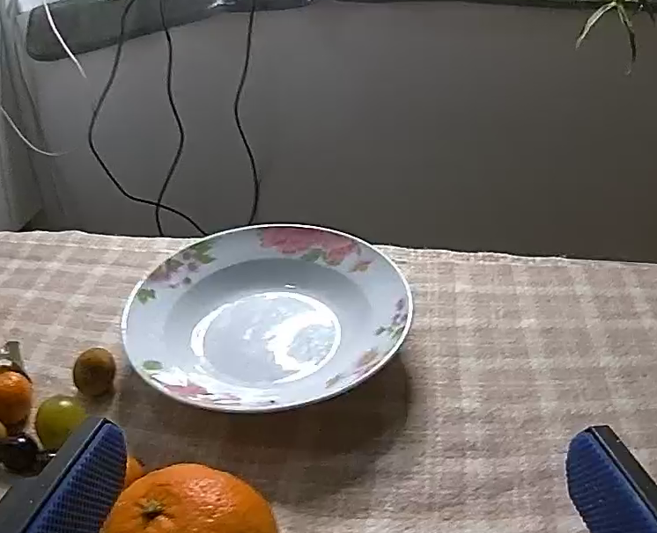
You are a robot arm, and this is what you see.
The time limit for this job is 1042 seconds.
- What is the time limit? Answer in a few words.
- 1042 seconds
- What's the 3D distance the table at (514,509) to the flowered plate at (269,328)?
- 8 inches
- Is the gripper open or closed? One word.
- Open
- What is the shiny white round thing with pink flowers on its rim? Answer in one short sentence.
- It is a shallow plate.
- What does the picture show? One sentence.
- A gripper is over a checked cloth with a flower-patterned plate and several pieces of fruit, with dark cables hanging by the wall behind.
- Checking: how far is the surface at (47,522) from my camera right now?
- 3 inches
